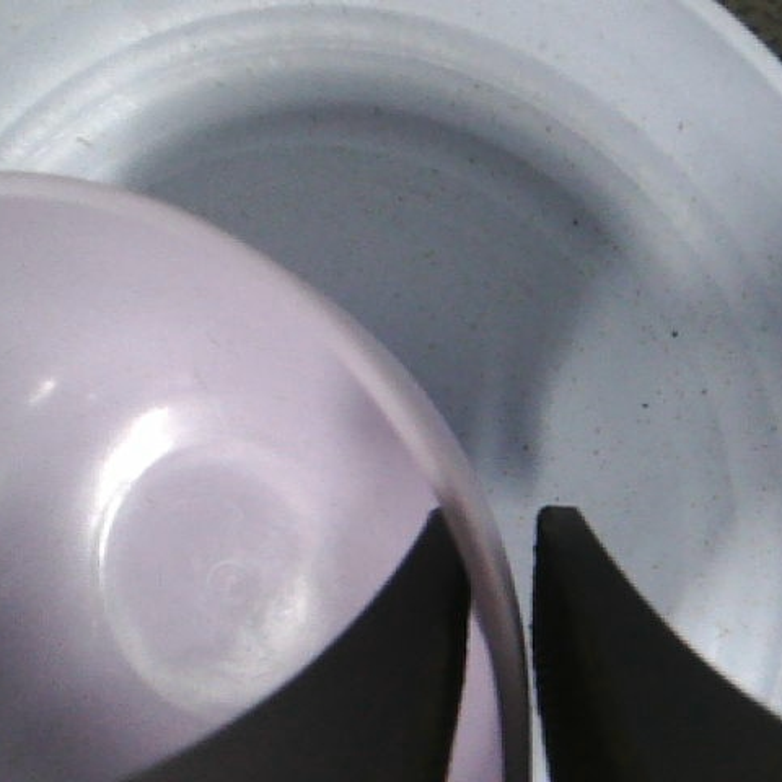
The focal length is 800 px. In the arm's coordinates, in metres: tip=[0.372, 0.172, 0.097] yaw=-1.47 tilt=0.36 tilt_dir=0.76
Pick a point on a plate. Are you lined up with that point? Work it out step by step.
Plate: at (624, 251)
Going straight down, the gripper lands at: (508, 565)
Error right in the image: about 0.014 m
Error up in the image: about 0.048 m
Image right, in the arm's axes = (cos(yaw), sin(yaw)) = (cos(-1.47), sin(-1.47)) = (0.101, -0.995)
Image up, in the arm's axes = (-sin(yaw), cos(yaw)) = (0.995, 0.101)
Move = error right * image right + error up * image up = 0.014 * (0.101, -0.995) + 0.048 * (0.995, 0.101) = (0.049, -0.009) m
Target = tip + move = (0.372, 0.172) + (0.049, -0.009) = (0.421, 0.163) m
Distance to move = sqrt(0.049^2 + (-0.009)^2) = 0.050 m
Lined up (within 0.02 m)? 0.050 >= 0.02, so no
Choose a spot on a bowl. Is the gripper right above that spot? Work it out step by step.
Bowl: at (219, 465)
Going straight down, the gripper lands at: (508, 565)
Error right in the image: about -0.059 m
Error up in the image: about 0.007 m
Image right, in the arm's axes = (cos(yaw), sin(yaw)) = (cos(-1.47), sin(-1.47)) = (0.101, -0.995)
Image up, in the arm's axes = (-sin(yaw), cos(yaw)) = (0.995, 0.101)
Move = error right * image right + error up * image up = -0.059 * (0.101, -0.995) + 0.007 * (0.995, 0.101) = (0.001, 0.059) m
Target = tip + move = (0.372, 0.172) + (0.001, 0.059) = (0.373, 0.231) m
Distance to move = sqrt(0.001^2 + 0.059^2) = 0.059 m
Lined up (within 0.02 m)? 0.059 >= 0.02, so no
